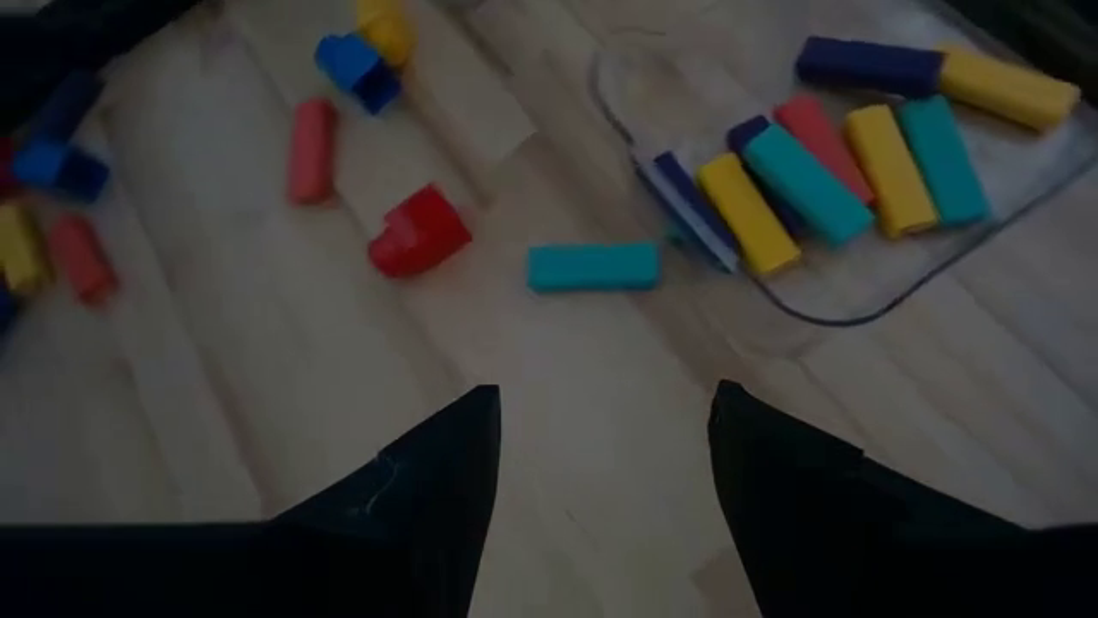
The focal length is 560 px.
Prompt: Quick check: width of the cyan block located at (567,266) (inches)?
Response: 1.0 inches.

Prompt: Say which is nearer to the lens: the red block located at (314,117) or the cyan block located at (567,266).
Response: The cyan block.

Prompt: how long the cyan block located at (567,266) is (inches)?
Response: 3.0 inches.

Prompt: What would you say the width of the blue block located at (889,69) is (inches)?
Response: 1.0 inches.

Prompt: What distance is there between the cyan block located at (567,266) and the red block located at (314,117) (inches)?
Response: 8.6 inches.

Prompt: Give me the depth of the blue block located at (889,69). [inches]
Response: 12.1 inches.

